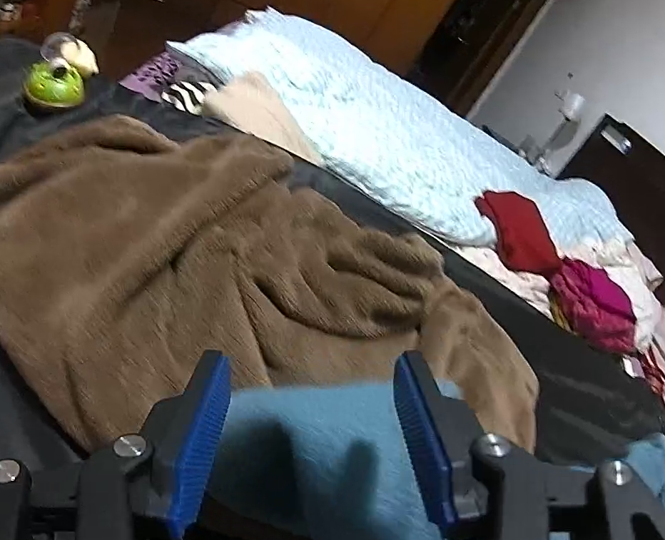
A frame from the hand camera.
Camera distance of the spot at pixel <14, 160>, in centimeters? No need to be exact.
~24 cm
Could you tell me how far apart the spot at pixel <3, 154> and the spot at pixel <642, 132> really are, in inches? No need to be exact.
~102 in
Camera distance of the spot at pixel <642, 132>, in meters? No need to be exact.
~1.86 m
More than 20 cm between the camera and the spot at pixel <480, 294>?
yes
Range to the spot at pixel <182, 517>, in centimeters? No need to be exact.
~7 cm
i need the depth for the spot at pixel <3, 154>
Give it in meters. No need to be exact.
~0.29 m
